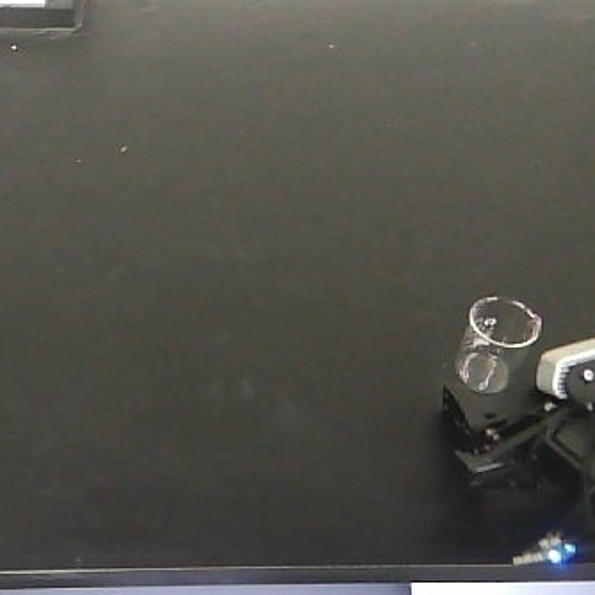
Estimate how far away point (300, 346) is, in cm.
67.7
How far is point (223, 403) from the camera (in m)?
0.648
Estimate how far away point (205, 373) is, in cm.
66.6
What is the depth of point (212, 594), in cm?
136.3
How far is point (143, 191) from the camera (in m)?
0.798
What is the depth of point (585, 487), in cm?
51.5
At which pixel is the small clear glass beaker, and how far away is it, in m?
(497, 326), 0.652 m
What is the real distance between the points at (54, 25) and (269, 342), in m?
0.511
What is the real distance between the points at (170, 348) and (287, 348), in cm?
9.2
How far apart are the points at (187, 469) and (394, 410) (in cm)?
15.7
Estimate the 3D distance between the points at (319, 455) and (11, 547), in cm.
21.9
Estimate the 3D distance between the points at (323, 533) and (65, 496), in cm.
17.5
